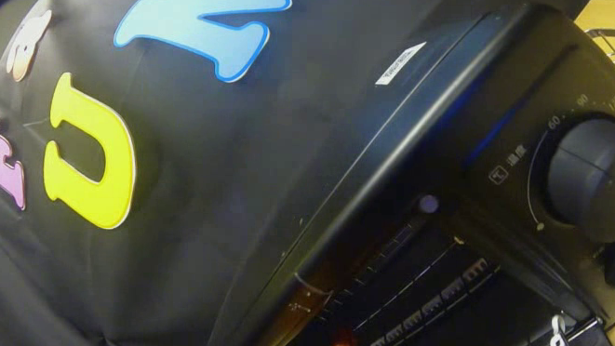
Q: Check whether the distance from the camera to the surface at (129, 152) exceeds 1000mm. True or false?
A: False
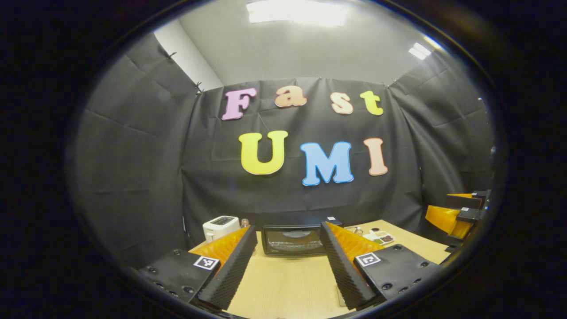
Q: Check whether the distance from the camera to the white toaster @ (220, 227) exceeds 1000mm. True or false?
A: False
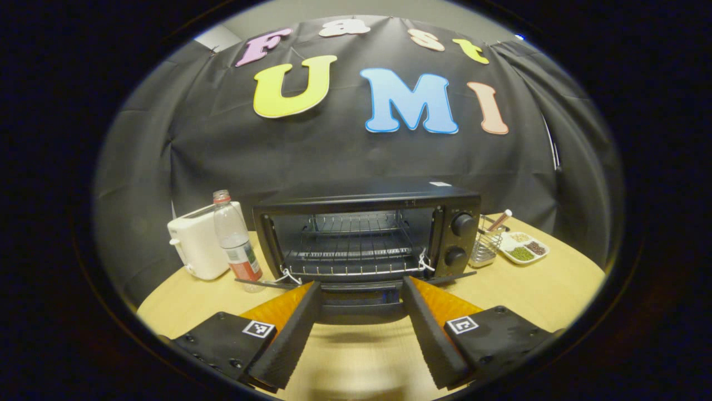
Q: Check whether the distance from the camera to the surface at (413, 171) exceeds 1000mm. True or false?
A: False
